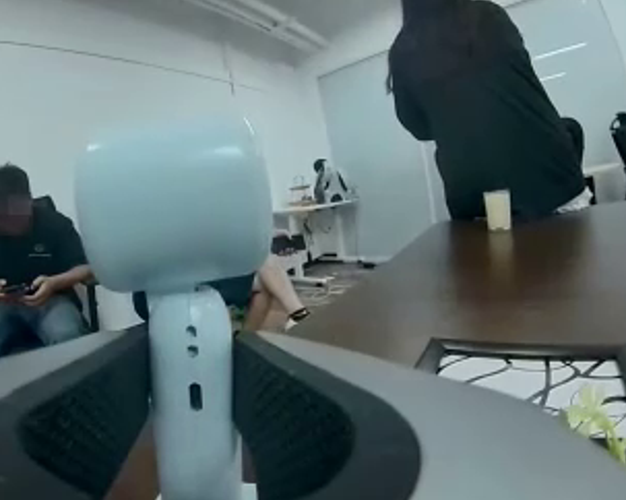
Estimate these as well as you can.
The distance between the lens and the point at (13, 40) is 1.1 m.
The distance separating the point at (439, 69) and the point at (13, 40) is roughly 2.4 m.
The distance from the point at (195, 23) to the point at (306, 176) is 2.2 m.
